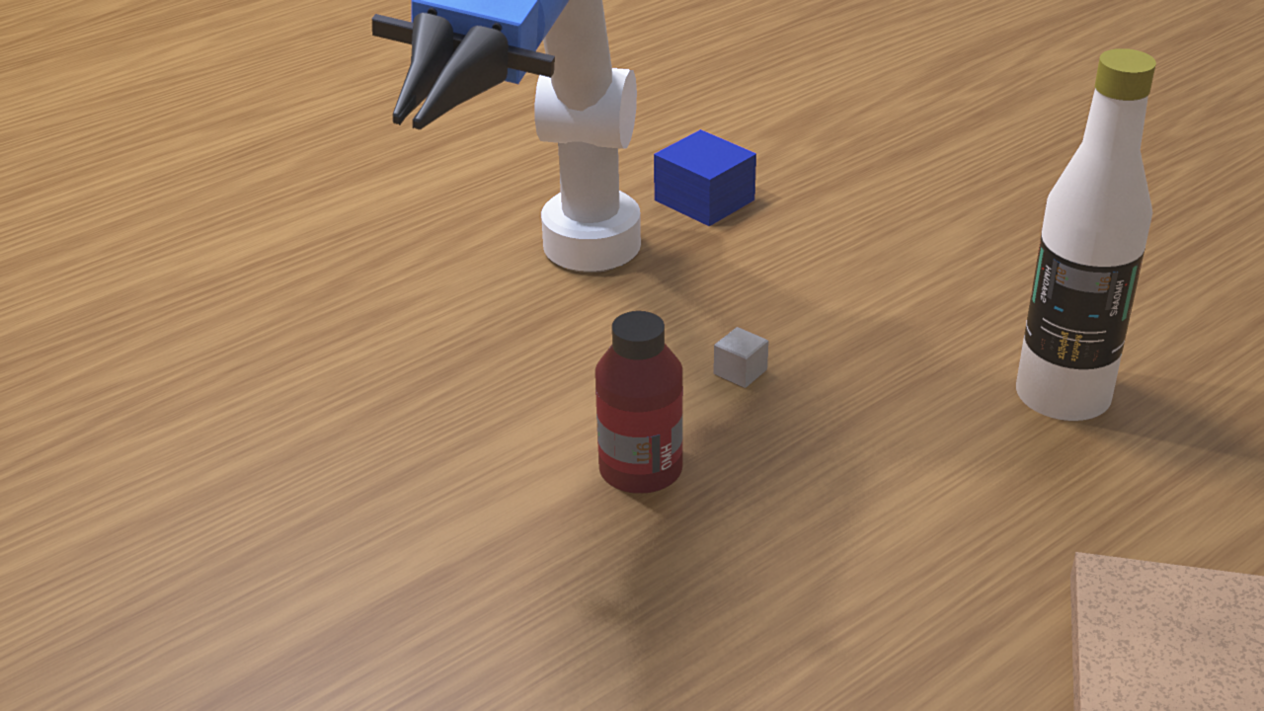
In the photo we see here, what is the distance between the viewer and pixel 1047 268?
0.899 m

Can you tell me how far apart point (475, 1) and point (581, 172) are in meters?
0.311

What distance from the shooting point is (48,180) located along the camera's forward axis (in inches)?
47.70

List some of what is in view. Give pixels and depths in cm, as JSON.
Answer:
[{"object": "bottle", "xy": [1090, 252], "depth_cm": 87.2}]

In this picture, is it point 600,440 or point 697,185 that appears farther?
point 697,185

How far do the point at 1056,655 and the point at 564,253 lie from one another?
46.0 cm

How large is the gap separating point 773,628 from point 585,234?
14.39 inches

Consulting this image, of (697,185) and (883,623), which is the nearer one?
(883,623)

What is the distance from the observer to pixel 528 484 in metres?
0.905

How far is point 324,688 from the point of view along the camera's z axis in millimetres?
780

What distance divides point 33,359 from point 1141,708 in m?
0.729

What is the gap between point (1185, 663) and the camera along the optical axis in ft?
2.483

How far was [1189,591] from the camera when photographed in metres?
0.797

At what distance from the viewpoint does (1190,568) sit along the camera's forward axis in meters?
0.810

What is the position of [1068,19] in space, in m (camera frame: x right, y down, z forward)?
(0.413, -0.318, 1.424)

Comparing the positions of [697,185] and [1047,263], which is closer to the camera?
[1047,263]

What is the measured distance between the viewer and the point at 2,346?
40.51 inches

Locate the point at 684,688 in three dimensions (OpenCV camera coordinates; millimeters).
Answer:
(27, 171, 775)
